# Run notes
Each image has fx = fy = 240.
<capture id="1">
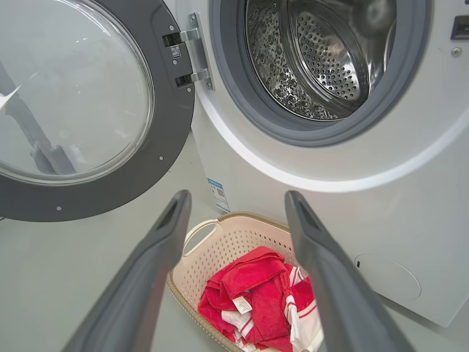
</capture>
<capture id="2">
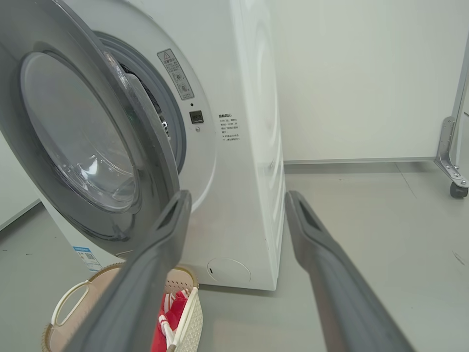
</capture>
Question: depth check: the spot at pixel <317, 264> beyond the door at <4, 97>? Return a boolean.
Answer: False

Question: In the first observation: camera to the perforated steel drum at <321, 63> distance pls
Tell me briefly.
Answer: The perforated steel drum at <321, 63> sits about 62.1 cm away.

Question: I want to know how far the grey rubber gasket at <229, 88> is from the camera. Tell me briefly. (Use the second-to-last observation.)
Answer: Maybe 42.8 cm.

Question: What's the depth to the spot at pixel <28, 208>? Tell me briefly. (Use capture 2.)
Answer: 103.7 cm, roughly.

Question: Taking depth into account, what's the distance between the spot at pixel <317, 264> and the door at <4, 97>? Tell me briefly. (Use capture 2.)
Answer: 53.9 cm

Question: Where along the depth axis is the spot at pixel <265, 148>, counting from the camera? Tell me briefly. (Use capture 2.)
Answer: 44.6 cm or so.

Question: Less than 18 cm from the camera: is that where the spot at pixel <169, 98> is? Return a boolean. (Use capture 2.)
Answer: False

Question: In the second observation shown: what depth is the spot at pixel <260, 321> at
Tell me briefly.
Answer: The spot at pixel <260, 321> sits about 50.7 cm away.

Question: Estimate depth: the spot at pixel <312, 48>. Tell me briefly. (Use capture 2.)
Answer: Looks like 73.4 cm.

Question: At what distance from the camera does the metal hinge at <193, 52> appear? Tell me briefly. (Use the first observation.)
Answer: 41.3 cm or so.

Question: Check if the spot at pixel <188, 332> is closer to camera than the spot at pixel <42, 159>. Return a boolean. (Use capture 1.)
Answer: False

